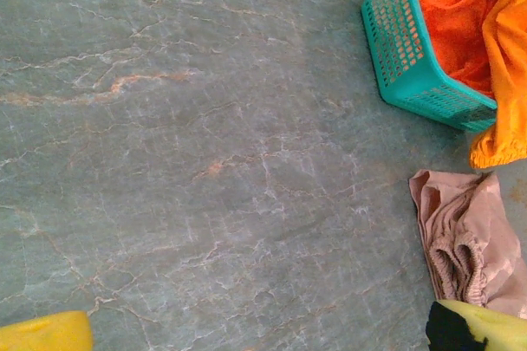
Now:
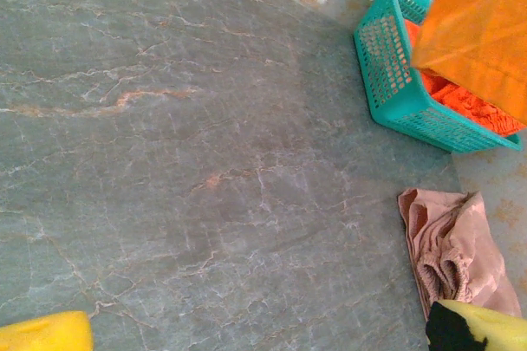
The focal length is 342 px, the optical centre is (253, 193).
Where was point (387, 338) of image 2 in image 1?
[398, 325]
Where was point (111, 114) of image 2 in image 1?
[105, 101]
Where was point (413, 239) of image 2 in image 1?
[425, 223]
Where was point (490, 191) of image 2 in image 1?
[505, 171]
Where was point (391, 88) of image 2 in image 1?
[401, 65]
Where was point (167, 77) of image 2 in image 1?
[164, 59]
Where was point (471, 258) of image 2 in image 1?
[486, 242]
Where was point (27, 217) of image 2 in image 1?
[20, 211]
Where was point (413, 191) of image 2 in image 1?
[425, 173]
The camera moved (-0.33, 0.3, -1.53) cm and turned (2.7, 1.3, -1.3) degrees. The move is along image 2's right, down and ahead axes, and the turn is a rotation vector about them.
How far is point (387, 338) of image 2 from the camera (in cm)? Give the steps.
Same point in image 1: (398, 325)
Lens distortion: small
With the camera's turn undone = (398, 325) rotated by (-2.7, -1.3, 1.3) degrees = (388, 346)
Shift in y = 346 - 338 = 8 px, too small to triangulate
Depth ~ 41.3 cm
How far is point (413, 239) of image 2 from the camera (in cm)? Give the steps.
Same point in image 1: (425, 223)
Lens distortion: small
With the camera's turn undone = (425, 223) rotated by (-2.7, -1.3, 1.3) degrees = (415, 243)
Shift in y = 243 - 239 = 4 px, too small to triangulate
Depth ~ 49.7 cm
